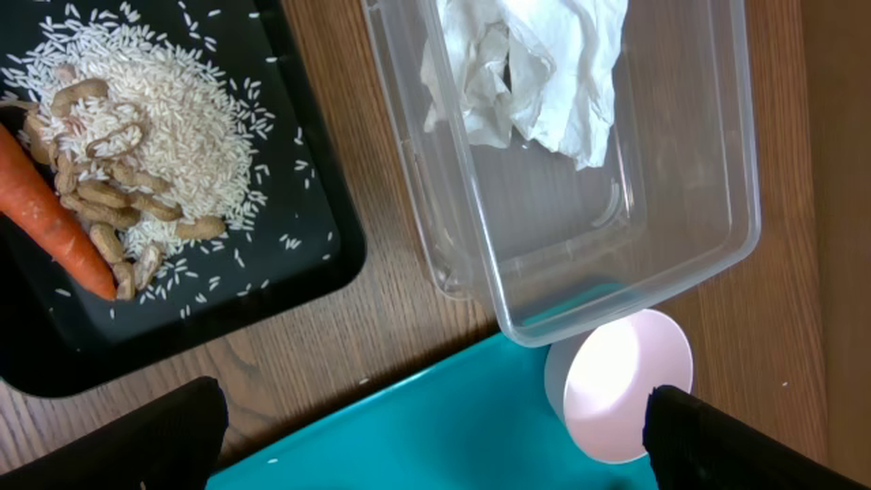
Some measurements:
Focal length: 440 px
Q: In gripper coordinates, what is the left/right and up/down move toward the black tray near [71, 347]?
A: The sideways and vertical offset from the gripper's axis to the black tray near [71, 347] is 8.2 inches left and 3.5 inches down.
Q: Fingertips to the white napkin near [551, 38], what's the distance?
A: The white napkin near [551, 38] is located 8.8 inches from the end effector's fingertips.
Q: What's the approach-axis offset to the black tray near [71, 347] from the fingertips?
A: The approach depth from the fingertips to the black tray is about 5.0 inches.
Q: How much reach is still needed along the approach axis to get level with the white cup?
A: The along-axis distance from the fingertips to the white cup works out to 8.8 inches.
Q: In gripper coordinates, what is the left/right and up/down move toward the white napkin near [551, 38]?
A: The sideways and vertical offset from the gripper's axis to the white napkin near [551, 38] is 2.5 inches right and 2.7 inches up.
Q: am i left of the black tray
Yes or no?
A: no
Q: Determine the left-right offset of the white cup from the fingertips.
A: The side-to-side move that centers the gripper on the white cup is 6.4 inches right.
